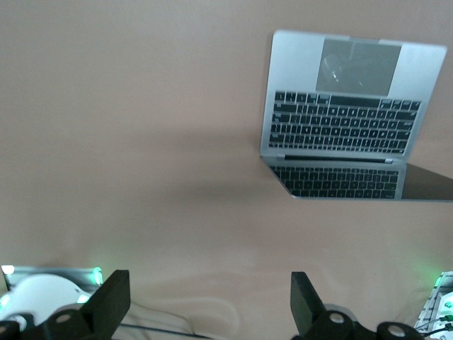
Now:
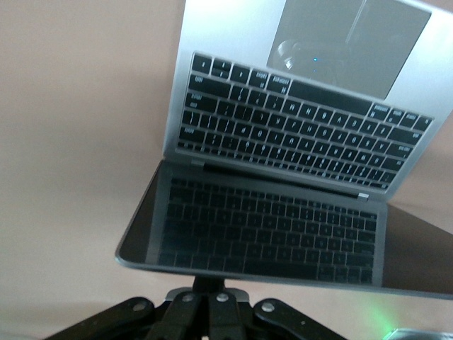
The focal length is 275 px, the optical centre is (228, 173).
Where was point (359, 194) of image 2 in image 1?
[386, 159]
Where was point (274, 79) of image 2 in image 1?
[321, 97]
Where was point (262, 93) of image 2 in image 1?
[315, 106]
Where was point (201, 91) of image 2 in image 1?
[280, 111]
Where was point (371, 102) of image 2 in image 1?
[380, 99]
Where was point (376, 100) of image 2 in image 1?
[382, 97]
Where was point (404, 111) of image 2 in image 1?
[401, 100]
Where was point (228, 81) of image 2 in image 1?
[295, 102]
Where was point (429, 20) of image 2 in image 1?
[401, 49]
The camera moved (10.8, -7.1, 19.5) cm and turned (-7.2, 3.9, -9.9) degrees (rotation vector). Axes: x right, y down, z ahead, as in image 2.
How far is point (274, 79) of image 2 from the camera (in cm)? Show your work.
Same point in image 1: (321, 97)
Lens distortion: small
Corrected for the turn = (321, 97) rotated by (7.2, -3.9, 9.9) degrees = (319, 77)
Disparity in x = 319 − 274 = 45 px
Pixels from centre = 319 − 228 = 91 px
Depth = (focal length × move right − pixels from centre × move ahead) / disparity = (275 × 10.8 − 91 × 19.5) / 45 = (2970 − 1774.5) / 45 = 1195.5 / 45 = 26.6 cm
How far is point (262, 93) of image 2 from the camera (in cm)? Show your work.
Same point in image 1: (315, 106)
Lens distortion: small
Corrected for the turn = (315, 106) rotated by (7.2, -3.9, 9.9) degrees = (311, 85)
Disparity in x = 311 − 262 = 49 px
Pixels from centre = 311 − 228 = 83 px
Depth = (focal length × move right − pixels from centre × move ahead) / disparity = (275 × 10.8 − 83 × 19.5) / 49 = (2970 − 1618.5) / 49 = 1351.5 / 49 = 27.6 cm
